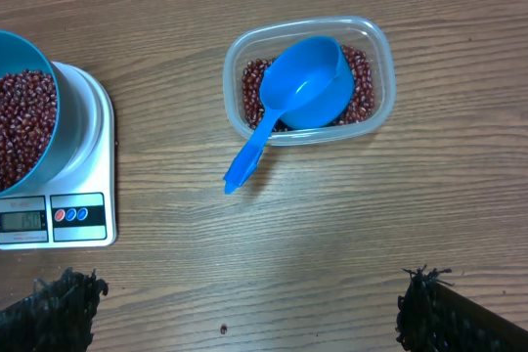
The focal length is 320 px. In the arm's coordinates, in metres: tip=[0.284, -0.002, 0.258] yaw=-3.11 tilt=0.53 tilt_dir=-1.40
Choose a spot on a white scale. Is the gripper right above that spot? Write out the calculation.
White scale: pixel (59, 216)
Spot straight below the gripper: (274, 228)
Error right in the image ≈ -0.251 m
Error up in the image ≈ 0.011 m
Image right, in the arm's axes = (cos(yaw), sin(yaw)) = (cos(-3.11), sin(-3.11)) = (-1.000, -0.032)
Image up, in the arm's axes = (-sin(yaw), cos(yaw)) = (0.032, -1.000)
Move = error right × image right + error up × image up = -0.251 × (-1.000, -0.032) + 0.011 × (0.032, -1.000) = (0.251, -0.003) m
Goal = tip + move = (0.284, -0.002) + (0.251, -0.003) = (0.535, -0.005) m
Distance to move = √(0.251² + (-0.003)²) = 0.251 m
Lined up (within 0.02 m)? 0.251 ≥ 0.02, so no
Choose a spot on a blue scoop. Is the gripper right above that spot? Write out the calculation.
Blue scoop: pixel (307, 86)
Spot straight below the gripper: (274, 228)
Error right in the image ≈ 0.037 m
Error up in the image ≈ 0.154 m
Image right, in the arm's axes = (cos(yaw), sin(yaw)) = (cos(-3.11), sin(-3.11)) = (-1.000, -0.032)
Image up, in the arm's axes = (-sin(yaw), cos(yaw)) = (0.032, -1.000)
Move = error right × image right + error up × image up = 0.037 × (-1.000, -0.032) + 0.154 × (0.032, -1.000) = (-0.032, -0.155) m
Goal = tip + move = (0.284, -0.002) + (-0.032, -0.155) = (0.252, -0.157) m
Distance to move = √((-0.032)² + (-0.155)²) = 0.158 m
Lined up (within 0.02 m)? 0.158 ≥ 0.02, so no
